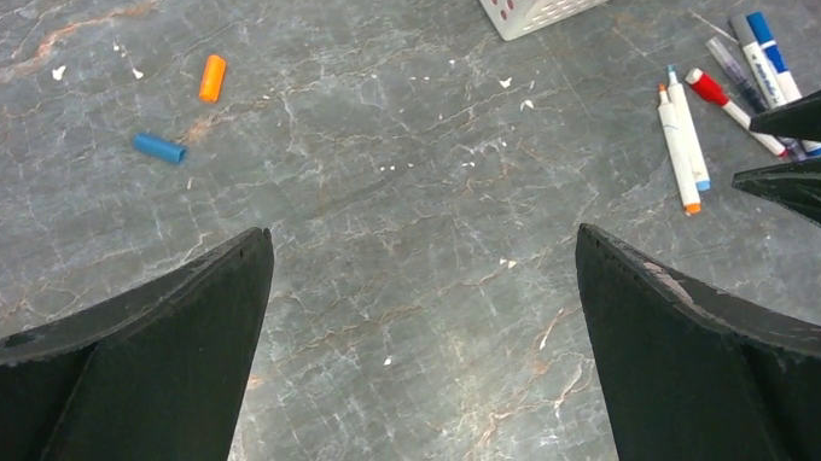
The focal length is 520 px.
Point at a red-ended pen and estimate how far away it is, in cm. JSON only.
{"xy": [704, 86], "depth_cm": 44.9}
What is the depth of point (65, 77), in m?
0.341
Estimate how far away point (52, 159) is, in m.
0.326
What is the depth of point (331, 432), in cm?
32.3
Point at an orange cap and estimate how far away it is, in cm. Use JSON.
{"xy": [216, 65], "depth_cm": 35.7}
